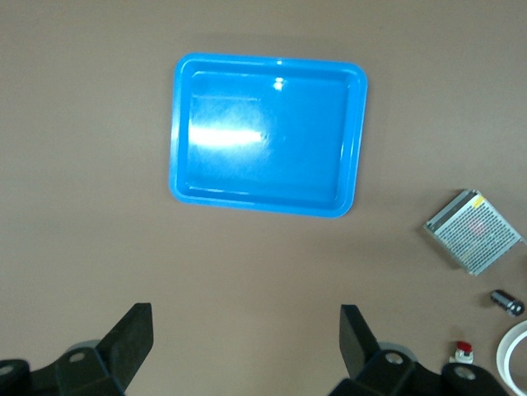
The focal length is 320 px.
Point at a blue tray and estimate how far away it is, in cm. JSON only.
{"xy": [268, 128], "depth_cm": 58.1}
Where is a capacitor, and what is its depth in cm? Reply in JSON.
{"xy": [509, 303], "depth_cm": 54.6}
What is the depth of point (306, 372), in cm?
64.2
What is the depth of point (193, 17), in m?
0.564
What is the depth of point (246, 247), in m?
0.615
